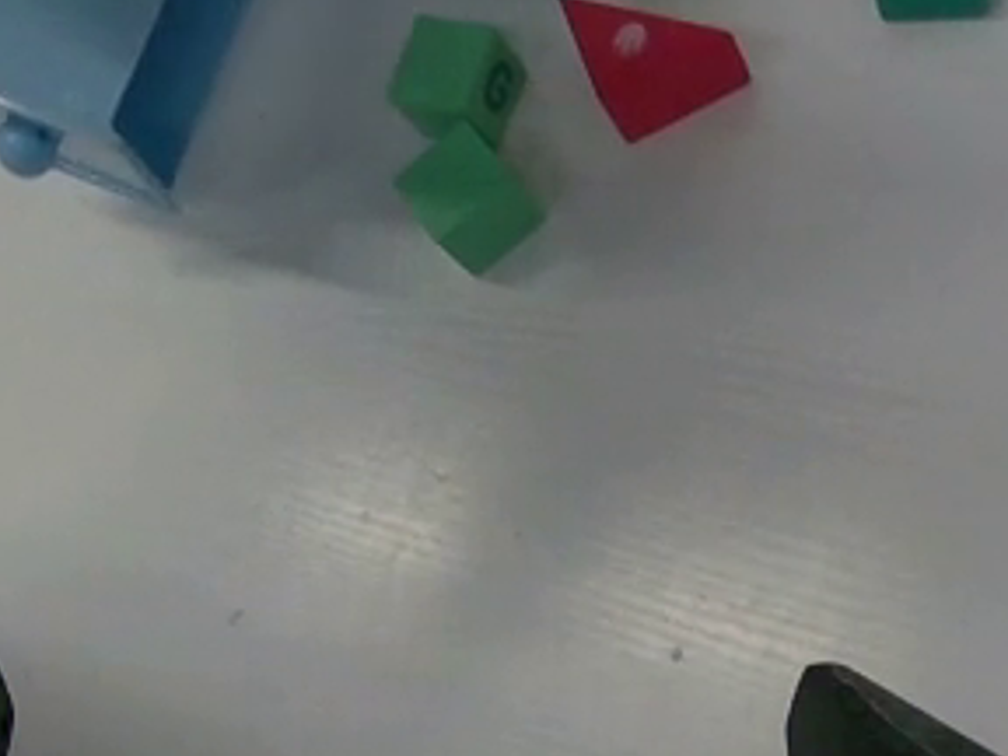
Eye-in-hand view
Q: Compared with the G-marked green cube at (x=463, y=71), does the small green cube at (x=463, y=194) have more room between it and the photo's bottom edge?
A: no
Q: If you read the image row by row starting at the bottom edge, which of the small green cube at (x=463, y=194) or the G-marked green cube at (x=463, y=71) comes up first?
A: the small green cube
